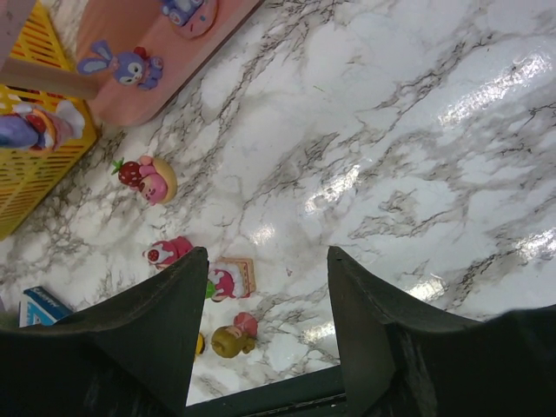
Compared with the jaws, the purple bunny-like figurine @ [134, 67] is off to the left.
The remaining forward travel before the fingers are even with the purple bunny-like figurine @ [134, 67] is 26.7 centimeters.
